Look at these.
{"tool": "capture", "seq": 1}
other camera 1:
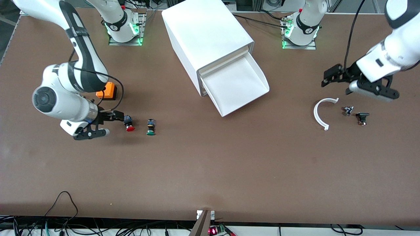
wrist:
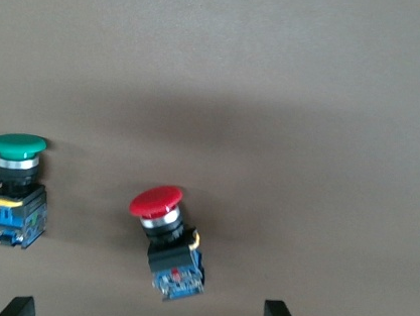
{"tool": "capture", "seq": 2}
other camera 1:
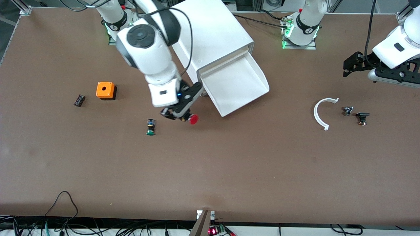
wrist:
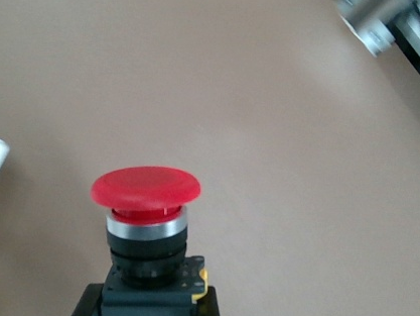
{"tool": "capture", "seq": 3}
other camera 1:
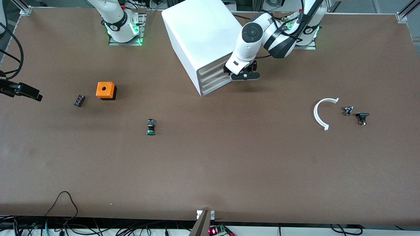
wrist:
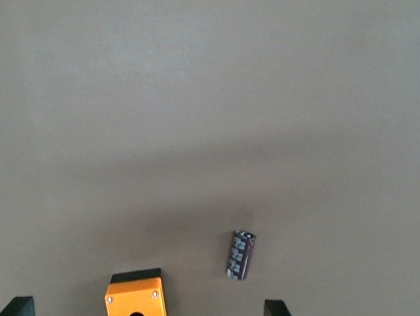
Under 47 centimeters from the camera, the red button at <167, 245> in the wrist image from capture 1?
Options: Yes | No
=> Yes
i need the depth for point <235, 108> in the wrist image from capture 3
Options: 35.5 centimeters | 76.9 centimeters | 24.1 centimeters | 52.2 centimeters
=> 52.2 centimeters
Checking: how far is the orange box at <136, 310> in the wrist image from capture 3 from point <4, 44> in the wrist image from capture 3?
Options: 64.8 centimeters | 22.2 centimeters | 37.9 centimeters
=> 37.9 centimeters
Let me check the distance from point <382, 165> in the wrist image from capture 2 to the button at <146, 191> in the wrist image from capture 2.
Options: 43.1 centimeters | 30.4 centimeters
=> 43.1 centimeters
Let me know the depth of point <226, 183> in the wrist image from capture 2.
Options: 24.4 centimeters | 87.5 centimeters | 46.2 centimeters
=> 46.2 centimeters
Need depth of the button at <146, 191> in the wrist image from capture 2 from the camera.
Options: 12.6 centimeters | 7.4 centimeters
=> 12.6 centimeters
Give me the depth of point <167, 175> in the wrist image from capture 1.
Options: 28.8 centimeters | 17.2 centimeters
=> 28.8 centimeters
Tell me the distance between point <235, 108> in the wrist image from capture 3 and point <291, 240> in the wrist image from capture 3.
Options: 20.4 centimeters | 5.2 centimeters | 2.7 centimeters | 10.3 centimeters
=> 20.4 centimeters
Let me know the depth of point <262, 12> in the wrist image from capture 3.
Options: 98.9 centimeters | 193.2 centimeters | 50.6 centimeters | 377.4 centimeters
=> 50.6 centimeters
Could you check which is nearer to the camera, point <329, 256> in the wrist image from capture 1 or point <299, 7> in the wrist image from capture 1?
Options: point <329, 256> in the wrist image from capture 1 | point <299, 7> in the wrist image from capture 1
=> point <299, 7> in the wrist image from capture 1
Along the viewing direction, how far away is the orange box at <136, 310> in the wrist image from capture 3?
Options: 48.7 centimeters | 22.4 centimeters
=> 48.7 centimeters
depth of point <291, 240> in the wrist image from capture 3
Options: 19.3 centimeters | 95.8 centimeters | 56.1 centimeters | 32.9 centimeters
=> 56.1 centimeters
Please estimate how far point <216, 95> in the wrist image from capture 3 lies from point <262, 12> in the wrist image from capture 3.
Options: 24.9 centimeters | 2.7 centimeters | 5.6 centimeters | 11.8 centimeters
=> 11.8 centimeters
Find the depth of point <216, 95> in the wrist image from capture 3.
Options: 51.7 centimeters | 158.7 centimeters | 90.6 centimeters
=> 51.7 centimeters
